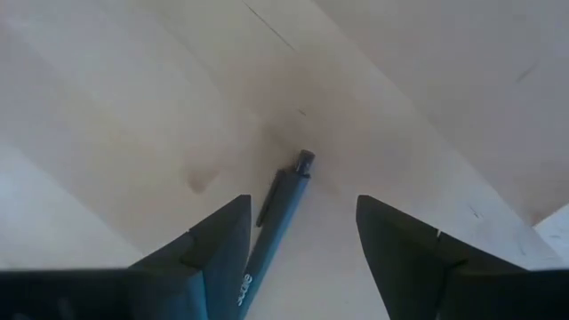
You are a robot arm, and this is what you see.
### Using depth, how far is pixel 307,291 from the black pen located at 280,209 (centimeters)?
4.9 cm.

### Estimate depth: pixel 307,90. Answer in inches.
4.7 in.

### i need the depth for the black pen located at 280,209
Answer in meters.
0.128 m.

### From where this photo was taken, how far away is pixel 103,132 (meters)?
0.134 m.

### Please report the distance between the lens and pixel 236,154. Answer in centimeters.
13.0 cm.

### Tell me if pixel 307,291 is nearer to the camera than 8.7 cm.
No.

